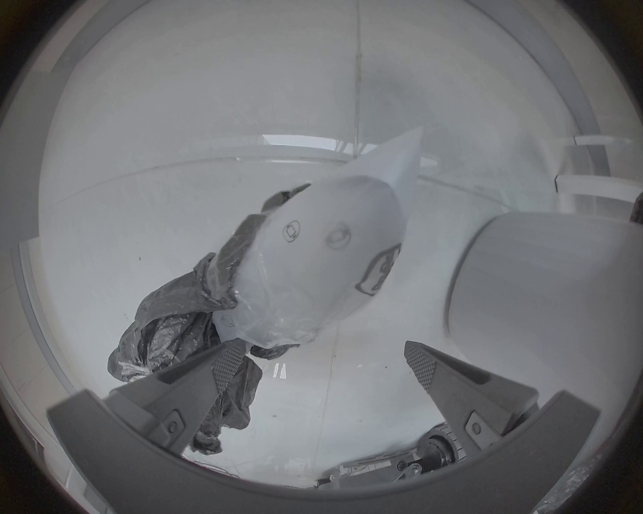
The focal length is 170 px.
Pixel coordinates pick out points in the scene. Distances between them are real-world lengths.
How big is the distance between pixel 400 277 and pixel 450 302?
0.075 metres

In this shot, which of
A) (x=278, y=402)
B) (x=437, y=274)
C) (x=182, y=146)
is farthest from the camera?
(x=278, y=402)

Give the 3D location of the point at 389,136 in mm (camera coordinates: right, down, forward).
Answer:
(56, -99, 119)

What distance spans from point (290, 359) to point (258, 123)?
225 mm

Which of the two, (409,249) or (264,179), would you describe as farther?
(409,249)

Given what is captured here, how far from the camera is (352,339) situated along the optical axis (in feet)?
0.537

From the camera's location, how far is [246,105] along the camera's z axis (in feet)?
0.347

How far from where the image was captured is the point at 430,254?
148mm

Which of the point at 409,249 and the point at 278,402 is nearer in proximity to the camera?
the point at 409,249

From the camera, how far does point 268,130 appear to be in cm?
11.4

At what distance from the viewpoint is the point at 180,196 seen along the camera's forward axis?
0.120 metres

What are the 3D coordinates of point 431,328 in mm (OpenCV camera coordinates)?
(127, 82, 169)

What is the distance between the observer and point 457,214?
14.0 centimetres

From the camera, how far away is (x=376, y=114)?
0.114 metres

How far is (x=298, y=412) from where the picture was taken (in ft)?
0.628

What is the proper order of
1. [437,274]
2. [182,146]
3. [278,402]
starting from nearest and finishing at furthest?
[182,146] < [437,274] < [278,402]

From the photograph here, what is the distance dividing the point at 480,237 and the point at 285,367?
260 mm

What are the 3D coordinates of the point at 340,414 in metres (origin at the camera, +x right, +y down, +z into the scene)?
(0.029, 0.230, 0.197)

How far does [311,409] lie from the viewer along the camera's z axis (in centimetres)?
19.1

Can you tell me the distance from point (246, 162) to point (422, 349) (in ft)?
0.559

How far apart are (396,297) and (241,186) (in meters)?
0.168

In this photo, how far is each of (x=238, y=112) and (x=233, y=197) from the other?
0.073 m
